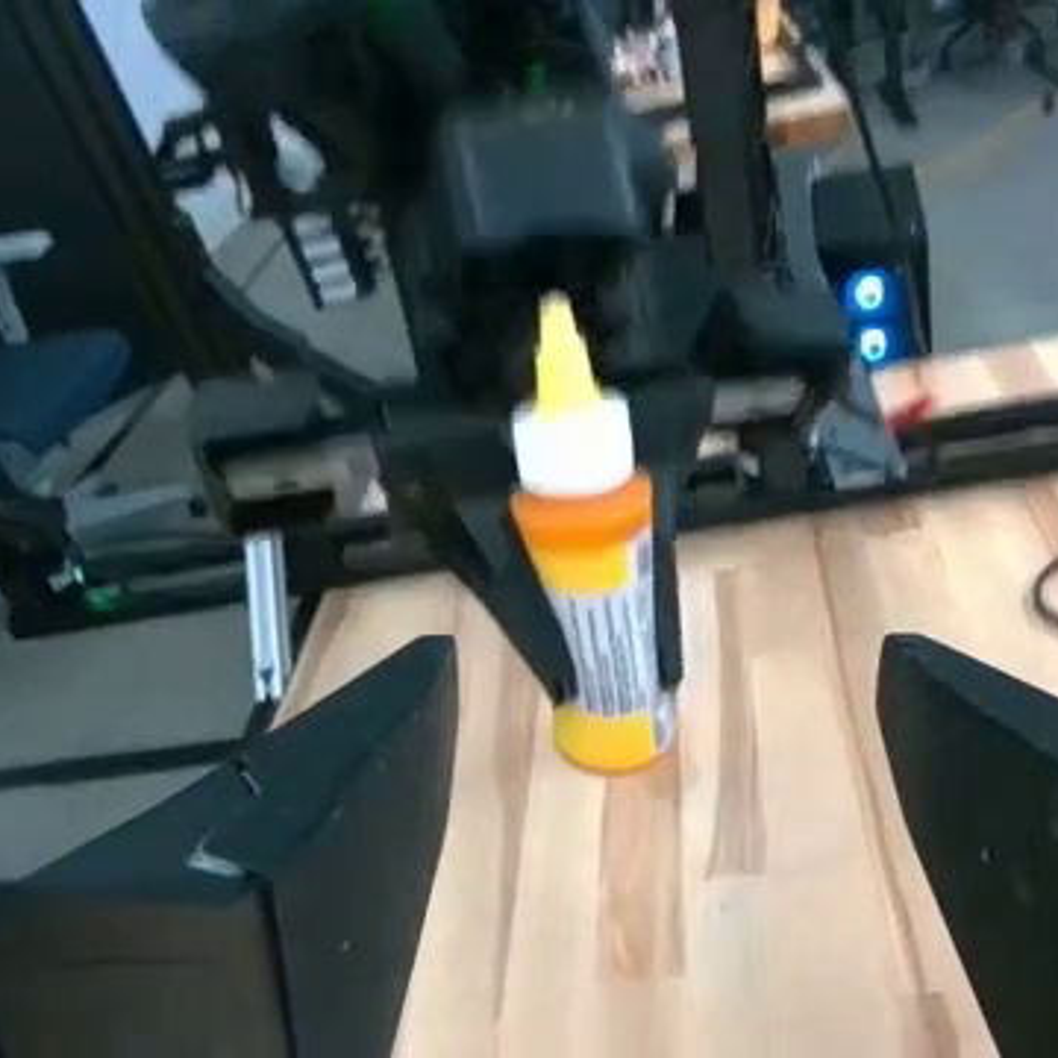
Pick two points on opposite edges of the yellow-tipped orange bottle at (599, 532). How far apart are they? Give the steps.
Real size ≈ 2.9 cm
Endpoints: (524, 540), (650, 527)
Size in pixels = √((650 − 524)² + (540 − 527)²) = 127 px
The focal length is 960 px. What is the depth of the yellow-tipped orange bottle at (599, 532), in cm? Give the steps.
Distance = focal length × real size / size in pixels = 960 × 2.9 / 127 = 21.9 cm
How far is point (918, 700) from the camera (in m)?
0.094
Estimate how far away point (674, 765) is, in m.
0.538
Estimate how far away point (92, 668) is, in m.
2.200
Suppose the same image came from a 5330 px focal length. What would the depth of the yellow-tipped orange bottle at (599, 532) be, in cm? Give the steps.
Distance = focal length × real size / size in pixels = 5330 × 2.9 / 127 = 121.7 cm
